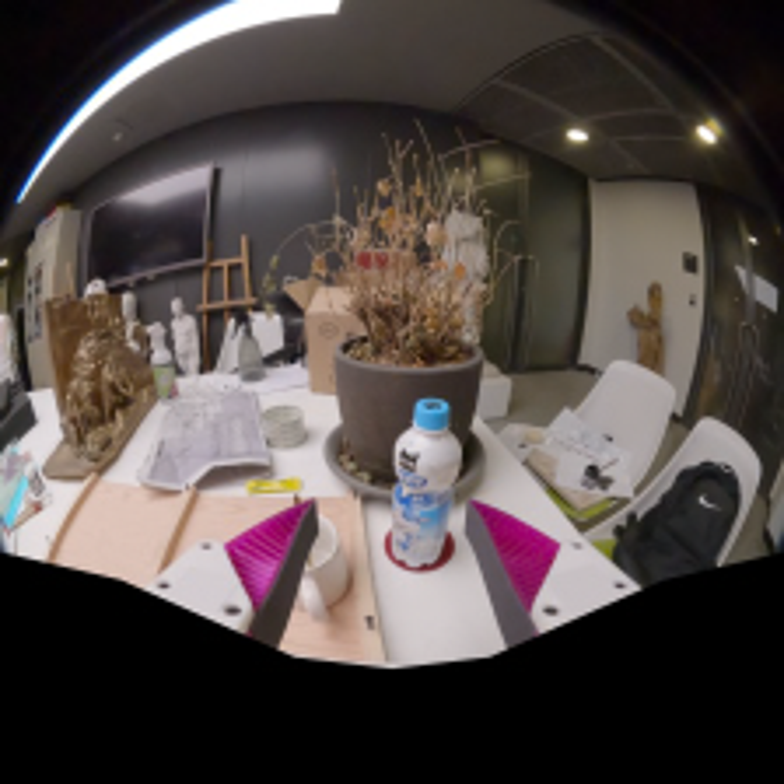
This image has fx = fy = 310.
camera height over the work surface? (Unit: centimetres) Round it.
~32 centimeters
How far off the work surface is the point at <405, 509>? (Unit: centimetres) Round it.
~10 centimeters
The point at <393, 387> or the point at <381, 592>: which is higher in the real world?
the point at <393, 387>
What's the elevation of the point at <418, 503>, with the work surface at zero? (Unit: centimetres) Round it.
~12 centimeters
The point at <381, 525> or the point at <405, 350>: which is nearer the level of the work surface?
the point at <381, 525>
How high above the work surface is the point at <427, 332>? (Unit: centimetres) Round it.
~24 centimeters
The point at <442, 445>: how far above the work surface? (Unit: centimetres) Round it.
~18 centimeters
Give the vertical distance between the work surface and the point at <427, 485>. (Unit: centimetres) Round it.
~14 centimeters
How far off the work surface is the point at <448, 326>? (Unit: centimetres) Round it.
~25 centimeters
